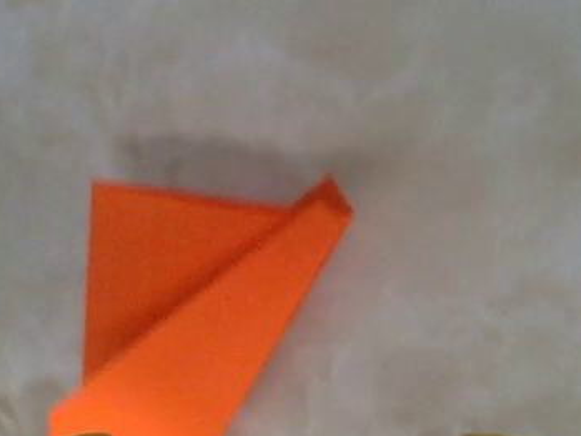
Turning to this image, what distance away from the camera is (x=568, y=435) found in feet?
0.551

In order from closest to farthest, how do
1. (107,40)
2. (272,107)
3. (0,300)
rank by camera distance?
(272,107) → (107,40) → (0,300)

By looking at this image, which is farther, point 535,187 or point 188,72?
point 188,72

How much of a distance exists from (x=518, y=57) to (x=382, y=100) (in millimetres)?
38

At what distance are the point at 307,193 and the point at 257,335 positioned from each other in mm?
45

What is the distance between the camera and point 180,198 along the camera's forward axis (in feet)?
0.686

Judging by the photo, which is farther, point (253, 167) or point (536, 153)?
point (253, 167)

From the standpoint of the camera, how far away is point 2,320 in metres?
0.256

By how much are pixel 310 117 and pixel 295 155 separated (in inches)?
0.49

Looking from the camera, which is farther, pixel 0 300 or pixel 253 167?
pixel 0 300

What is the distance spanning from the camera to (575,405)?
167mm

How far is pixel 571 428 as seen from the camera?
0.550ft

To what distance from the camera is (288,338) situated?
20.2 centimetres

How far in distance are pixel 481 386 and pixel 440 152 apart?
0.213 feet

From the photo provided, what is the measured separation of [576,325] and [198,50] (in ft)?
0.462

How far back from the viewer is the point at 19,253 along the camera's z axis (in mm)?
251

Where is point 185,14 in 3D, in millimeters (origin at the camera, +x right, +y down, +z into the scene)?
(-35, -68, 218)

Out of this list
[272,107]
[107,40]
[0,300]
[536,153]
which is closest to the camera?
[536,153]

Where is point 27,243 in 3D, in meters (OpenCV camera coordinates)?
(-0.101, 0.010, 0.250)

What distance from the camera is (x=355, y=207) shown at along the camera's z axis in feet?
0.632

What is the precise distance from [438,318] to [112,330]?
0.347ft

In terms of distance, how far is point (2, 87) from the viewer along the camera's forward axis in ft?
0.837

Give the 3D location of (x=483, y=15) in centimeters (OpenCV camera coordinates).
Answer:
(5.2, -5.5, 17.7)
